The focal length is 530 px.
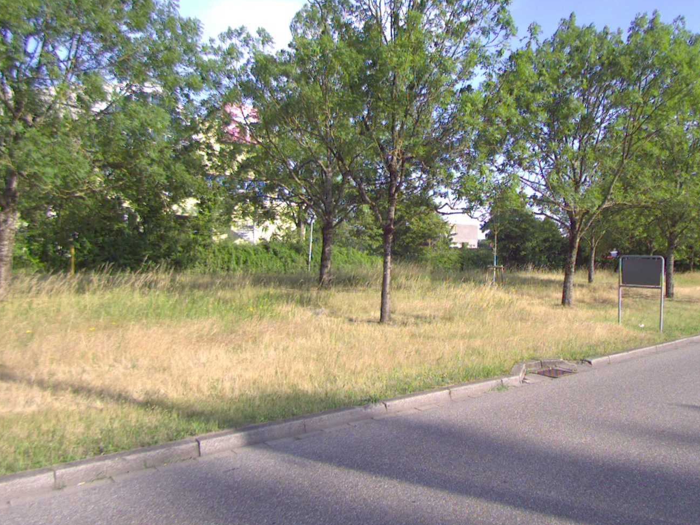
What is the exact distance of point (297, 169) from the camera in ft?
70.8

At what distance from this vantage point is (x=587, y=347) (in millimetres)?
8958

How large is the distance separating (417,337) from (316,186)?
10773 mm

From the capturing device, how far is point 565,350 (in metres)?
8.58

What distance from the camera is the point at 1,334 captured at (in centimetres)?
900

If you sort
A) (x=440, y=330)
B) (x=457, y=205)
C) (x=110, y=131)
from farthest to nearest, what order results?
(x=110, y=131), (x=457, y=205), (x=440, y=330)

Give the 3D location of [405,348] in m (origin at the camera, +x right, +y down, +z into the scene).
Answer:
(0.87, 1.29, 8.24)

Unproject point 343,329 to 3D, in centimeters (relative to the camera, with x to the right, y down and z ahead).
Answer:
(-11, 128, 1062)

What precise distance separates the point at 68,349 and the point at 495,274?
20910 millimetres

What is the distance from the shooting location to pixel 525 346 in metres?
8.79

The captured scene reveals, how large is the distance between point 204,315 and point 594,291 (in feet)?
60.9

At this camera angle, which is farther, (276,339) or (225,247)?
(225,247)

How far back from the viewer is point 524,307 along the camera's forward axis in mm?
15779

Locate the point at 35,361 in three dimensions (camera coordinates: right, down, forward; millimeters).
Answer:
(-4176, 1263, 7400)

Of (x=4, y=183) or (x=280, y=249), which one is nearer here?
(x=4, y=183)

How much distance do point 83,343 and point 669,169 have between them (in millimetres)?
23728

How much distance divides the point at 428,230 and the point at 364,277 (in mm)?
15006

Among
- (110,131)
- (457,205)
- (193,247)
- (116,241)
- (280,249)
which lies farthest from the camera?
(280,249)

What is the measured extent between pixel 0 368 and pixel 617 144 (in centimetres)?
1910

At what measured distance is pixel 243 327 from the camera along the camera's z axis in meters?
10.1

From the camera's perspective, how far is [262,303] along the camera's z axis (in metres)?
13.4

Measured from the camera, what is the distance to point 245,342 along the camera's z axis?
9.49 m

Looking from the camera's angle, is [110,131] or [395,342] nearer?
[395,342]
